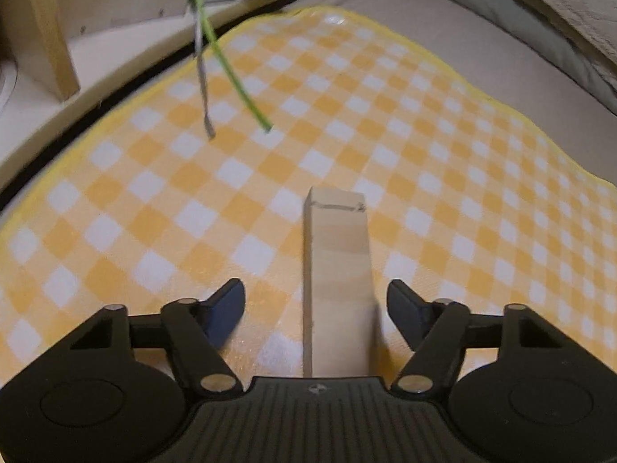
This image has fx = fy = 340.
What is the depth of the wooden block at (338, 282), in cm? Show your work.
Real size: about 3.5 cm
Edge pixels: (304, 282), (372, 282)
Apparent size = 372 - 304 = 68 px
Distance = focal length * real size / apparent size = 340 * 3.5 / 68 = 17.5 cm
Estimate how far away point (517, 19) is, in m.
0.495
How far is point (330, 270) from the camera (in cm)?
16.8
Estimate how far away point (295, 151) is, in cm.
22.6
